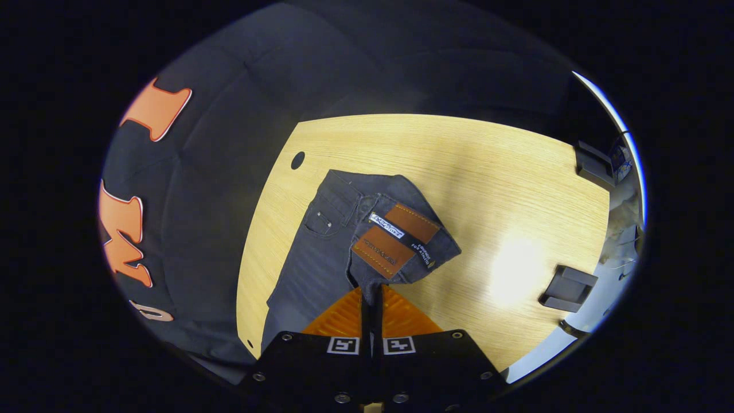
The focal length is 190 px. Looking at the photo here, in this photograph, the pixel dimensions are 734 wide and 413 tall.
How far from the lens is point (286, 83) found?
0.356 meters

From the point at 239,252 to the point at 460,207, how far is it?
60.7 cm

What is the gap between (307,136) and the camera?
0.401 meters

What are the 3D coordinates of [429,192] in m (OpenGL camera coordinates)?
(0.069, 0.024, -0.198)

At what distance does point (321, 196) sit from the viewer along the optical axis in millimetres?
305

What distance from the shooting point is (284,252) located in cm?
35.2

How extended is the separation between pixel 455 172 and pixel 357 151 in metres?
0.166

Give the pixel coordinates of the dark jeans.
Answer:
[321,253]

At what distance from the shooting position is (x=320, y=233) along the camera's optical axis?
11.28 inches

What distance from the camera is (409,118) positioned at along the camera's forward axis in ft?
0.795

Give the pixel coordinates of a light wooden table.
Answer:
[459, 155]

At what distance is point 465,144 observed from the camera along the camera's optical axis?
0.183 m

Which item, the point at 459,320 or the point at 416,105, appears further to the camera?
the point at 416,105

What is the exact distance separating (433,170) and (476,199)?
6.5cm

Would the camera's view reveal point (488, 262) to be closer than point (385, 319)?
No

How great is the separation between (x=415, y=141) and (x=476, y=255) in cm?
17.7

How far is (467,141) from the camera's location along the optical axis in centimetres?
18.3

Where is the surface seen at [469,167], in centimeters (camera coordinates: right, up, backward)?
(11.3, 5.6, -17.6)

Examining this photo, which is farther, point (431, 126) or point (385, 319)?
point (431, 126)
